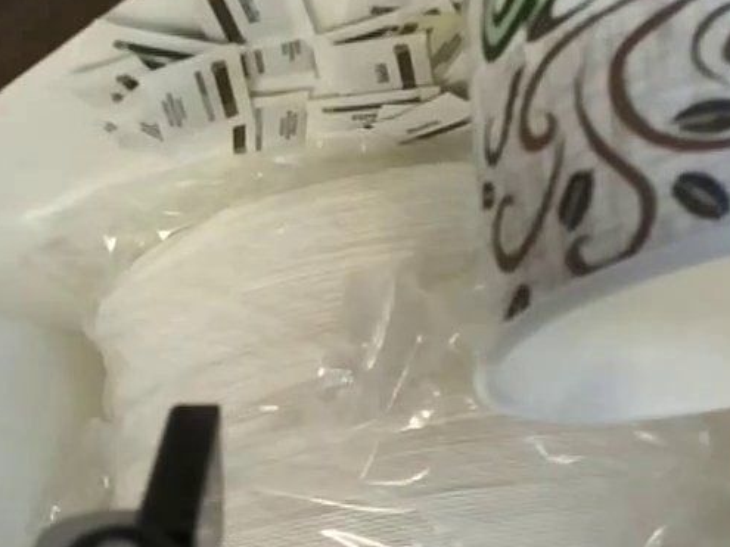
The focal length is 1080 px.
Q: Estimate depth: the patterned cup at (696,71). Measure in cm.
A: 15.6 centimeters
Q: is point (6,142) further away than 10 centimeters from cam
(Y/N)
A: Y
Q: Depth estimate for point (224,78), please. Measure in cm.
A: 28.2 centimeters
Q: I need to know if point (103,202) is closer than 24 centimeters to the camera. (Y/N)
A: N
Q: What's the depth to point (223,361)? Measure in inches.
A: 12.5 inches
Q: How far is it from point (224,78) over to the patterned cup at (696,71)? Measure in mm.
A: 152 millimeters
